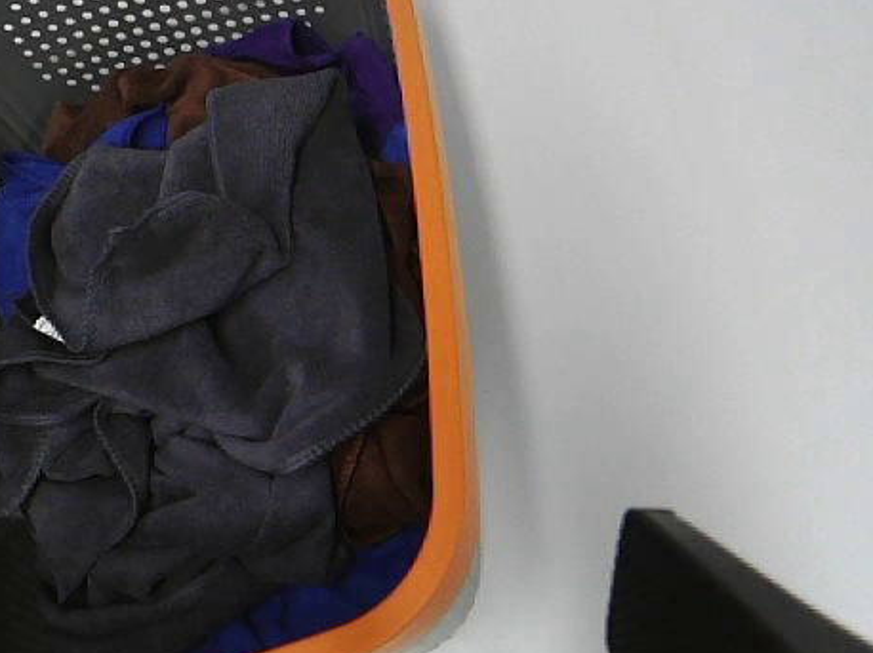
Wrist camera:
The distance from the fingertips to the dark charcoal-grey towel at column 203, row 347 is 0.293 m.
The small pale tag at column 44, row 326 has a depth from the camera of 0.424 m.
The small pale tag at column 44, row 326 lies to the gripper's left.
